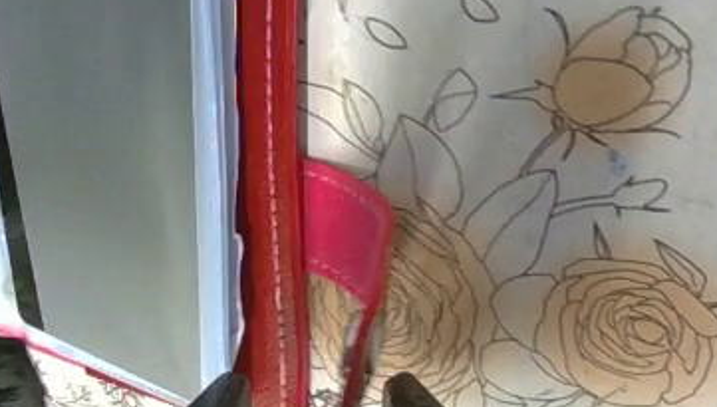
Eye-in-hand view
Tell me the distance from the viewpoint to pixel x=402, y=388. 0.131 m
Tell me the distance from the viewpoint to pixel x=578, y=106. 0.125 m
Tell me the distance from the viewpoint to pixel x=422, y=376. 0.155 m
Tell me the distance from the viewpoint to pixel x=245, y=147. 0.149 m
Tell me the distance from the viewpoint to pixel x=358, y=388. 0.163 m
Tell me the distance from the viewpoint to pixel x=600, y=302. 0.134 m
I want to know how far pixel x=580, y=199 is from the camera. 0.130 m
What distance is there between pixel x=245, y=147 and pixel x=358, y=388? 0.051 m
